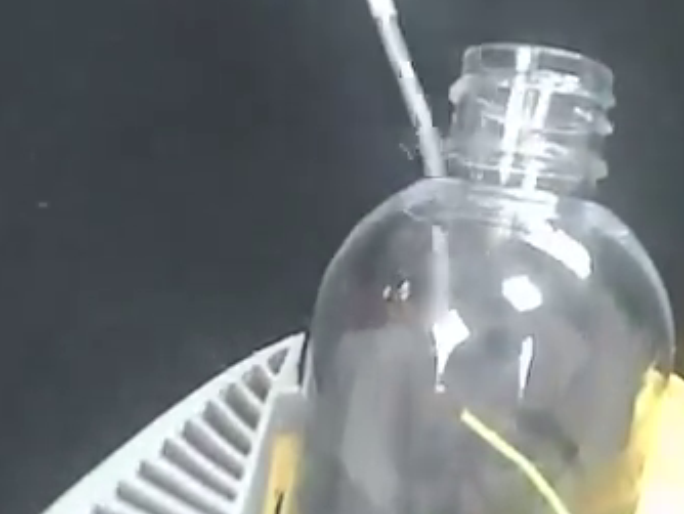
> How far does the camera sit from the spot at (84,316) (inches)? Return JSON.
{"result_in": 10.2}
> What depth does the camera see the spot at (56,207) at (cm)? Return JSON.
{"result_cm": 26.5}
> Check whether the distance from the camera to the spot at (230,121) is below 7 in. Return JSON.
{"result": false}
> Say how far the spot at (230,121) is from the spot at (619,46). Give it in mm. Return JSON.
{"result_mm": 109}
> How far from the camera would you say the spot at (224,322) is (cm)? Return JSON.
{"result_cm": 25.4}
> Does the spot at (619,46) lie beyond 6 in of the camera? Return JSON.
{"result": true}
